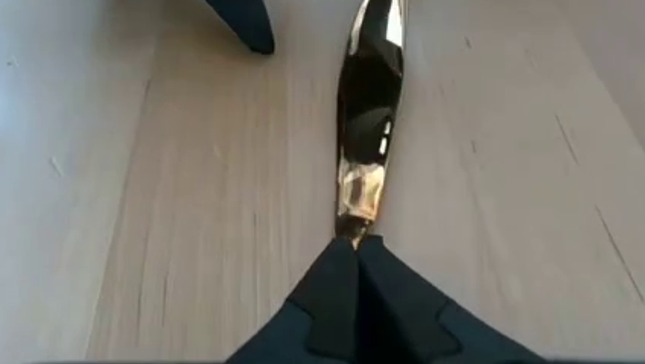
Input: Determine whether point (57, 328) is positioned at a distance of less than 0.27m from the camera. (yes/no)
Output: Yes
Input: What distance is point (362, 273) from the camera at (meters)? No need to be exact.
Output: Around 0.09m
Input: Tell me the distance from the viewpoint to point (300, 2). (Unit: meters) No need to be exact.
Output: Around 0.15m
Input: Any idea how far point (431, 23) is from point (461, 235) (meters)? No need to be exact.
Output: Around 0.07m
Input: Estimate the camera's range to point (60, 338). (Unit: meters) No need to be exact.
Output: Around 0.11m
Input: Estimate the distance between the camera and point (461, 235). (Unit: meters) No need to be exact.
Output: Around 0.10m
Input: In terms of distance to the camera, which is greater: point (431, 23) or point (81, 328)?
Output: Point (431, 23)
